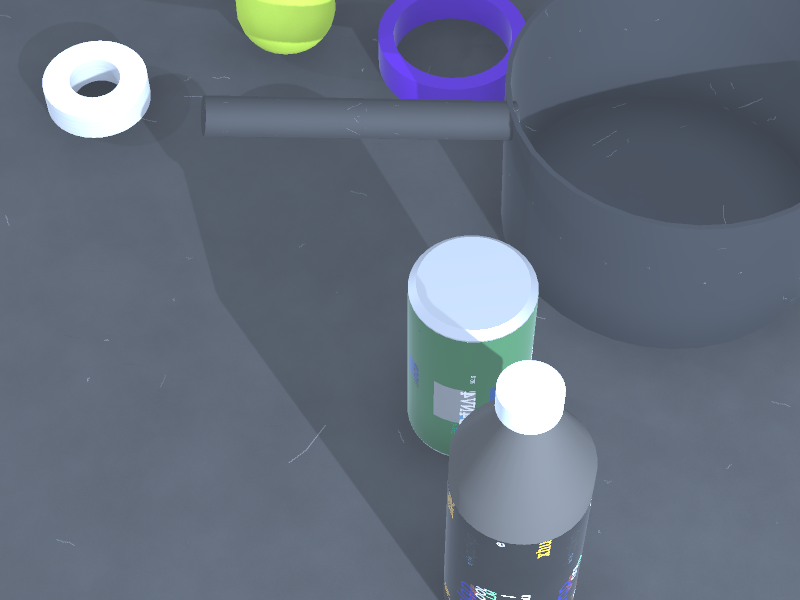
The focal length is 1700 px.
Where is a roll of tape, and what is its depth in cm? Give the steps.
Location: (103, 108)
Edge pixels: (46, 99), (147, 79)
Span in the image = sqrt((147 - 46)^2 + (99 - 79)^2) = 103 px
Real span ≈ 6.4 cm
Distance from the camera = focal length * real span / span in the image = 1700 * 6.4 / 103 = 105.6 cm
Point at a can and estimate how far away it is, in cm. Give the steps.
Location: (464, 330)
Edge pixels: (407, 344), (532, 346)
Span in the image = sqrt((532 - 407)^2 + (346 - 344)^2) = 125 px
Real span ≈ 6.4 cm
Distance from the camera = focal length * real span / span in the image = 1700 * 6.4 / 125 = 87.0 cm
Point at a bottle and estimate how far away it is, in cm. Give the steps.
Location: (518, 492)
Edge pixels: (448, 478), (593, 484)
Span in the image = sqrt((593 - 448)^2 + (484 - 478)^2) = 145 px
Real span ≈ 6.5 cm
Distance from the camera = focal length * real span / span in the image = 1700 * 6.5 / 145 = 76.2 cm
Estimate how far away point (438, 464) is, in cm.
93.2
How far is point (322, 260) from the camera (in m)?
1.013
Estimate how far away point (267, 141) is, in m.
1.068
